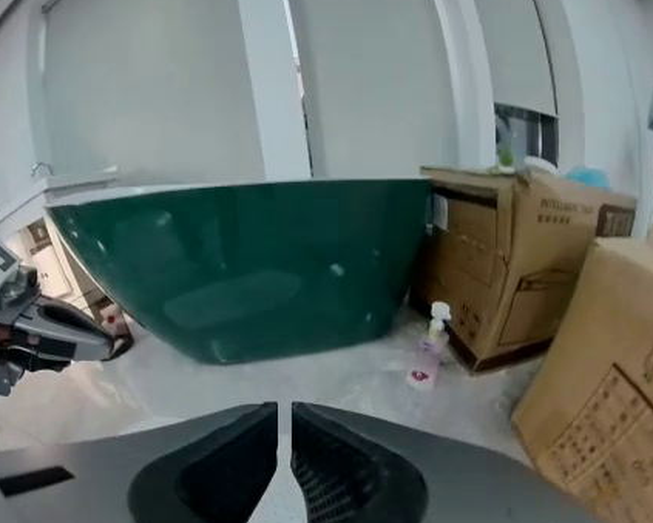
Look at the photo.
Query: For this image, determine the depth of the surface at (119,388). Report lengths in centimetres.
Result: Looks like 52.4 cm.
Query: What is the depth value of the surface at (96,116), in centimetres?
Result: It's about 91.3 cm away.
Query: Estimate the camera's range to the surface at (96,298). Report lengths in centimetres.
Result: 73.8 cm.
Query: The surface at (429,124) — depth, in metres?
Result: 1.126 m or so.
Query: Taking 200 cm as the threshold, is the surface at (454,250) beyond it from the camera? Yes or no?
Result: No
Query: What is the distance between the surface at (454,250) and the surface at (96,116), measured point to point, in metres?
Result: Around 1.972 m.
